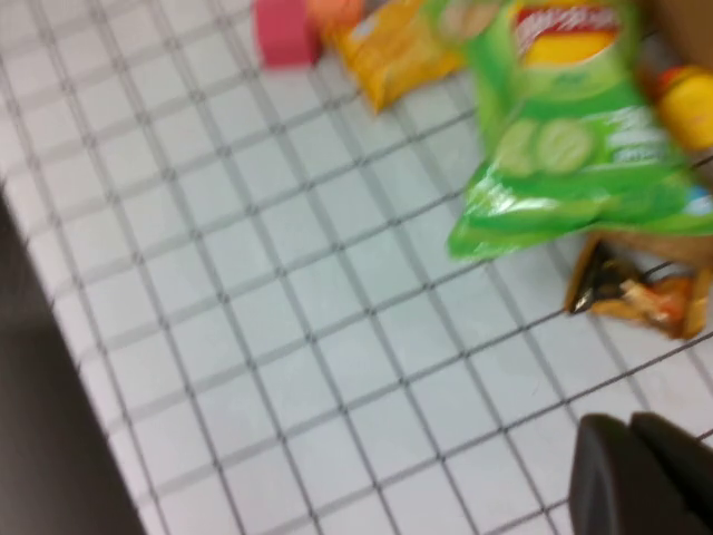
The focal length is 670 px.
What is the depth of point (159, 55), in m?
0.464
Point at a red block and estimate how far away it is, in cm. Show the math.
Pixel: (287, 39)
Endpoints: (255, 34), (316, 31)
Size in pixels = sqrt((316 - 255)^2 + (34 - 31)^2) = 61 px
Actual size: about 3.9 cm
Depth = focal length * actual size / size in pixels = 670 * 3.9 / 61 = 42.8 cm
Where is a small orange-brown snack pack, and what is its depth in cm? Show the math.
Pixel: (392, 52)
Endpoints: (351, 73), (433, 30)
Size in pixels = sqrt((433 - 351)^2 + (73 - 30)^2) = 93 px
Actual size: about 5.9 cm
Depth = focal length * actual size / size in pixels = 670 * 5.9 / 93 = 42.5 cm
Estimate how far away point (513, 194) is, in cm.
34.2
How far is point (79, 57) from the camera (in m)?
0.467
